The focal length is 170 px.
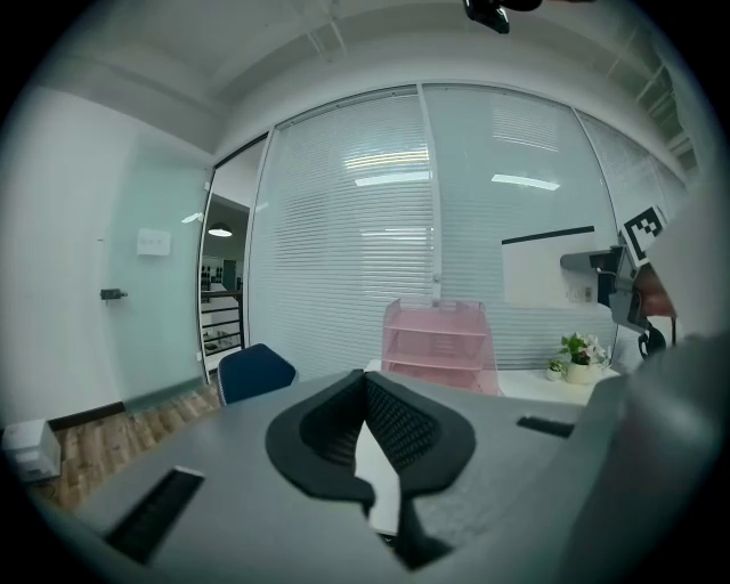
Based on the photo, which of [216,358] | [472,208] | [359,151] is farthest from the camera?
[216,358]

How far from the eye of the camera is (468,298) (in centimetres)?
64.3

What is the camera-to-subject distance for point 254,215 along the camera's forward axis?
3.308ft

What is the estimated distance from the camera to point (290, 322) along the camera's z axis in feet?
2.941

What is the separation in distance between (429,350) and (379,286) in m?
0.413

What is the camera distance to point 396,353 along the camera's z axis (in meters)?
0.409

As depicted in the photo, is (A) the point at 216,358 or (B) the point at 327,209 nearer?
(B) the point at 327,209

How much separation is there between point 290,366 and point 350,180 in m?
1.039

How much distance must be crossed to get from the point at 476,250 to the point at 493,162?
1.566 feet

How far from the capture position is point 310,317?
33.81 inches

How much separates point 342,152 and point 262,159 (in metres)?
0.712

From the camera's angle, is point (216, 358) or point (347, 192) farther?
point (216, 358)

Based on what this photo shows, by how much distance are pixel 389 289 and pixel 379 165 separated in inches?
25.04

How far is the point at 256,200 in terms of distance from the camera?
1.008 meters

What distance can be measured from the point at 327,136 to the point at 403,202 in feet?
2.389

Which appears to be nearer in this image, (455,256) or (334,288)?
(455,256)

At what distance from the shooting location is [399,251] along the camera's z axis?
736 millimetres

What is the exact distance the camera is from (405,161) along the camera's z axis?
73.0 centimetres

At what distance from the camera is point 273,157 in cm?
100.1

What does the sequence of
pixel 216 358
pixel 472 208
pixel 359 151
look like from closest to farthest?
pixel 472 208
pixel 359 151
pixel 216 358

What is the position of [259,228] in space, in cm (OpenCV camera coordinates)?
(-68.3, -40.0, 98.9)

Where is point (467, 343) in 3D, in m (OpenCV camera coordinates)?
(0.243, 0.128, 0.363)

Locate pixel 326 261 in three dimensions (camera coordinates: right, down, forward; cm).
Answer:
(-18.7, -14.1, 84.1)
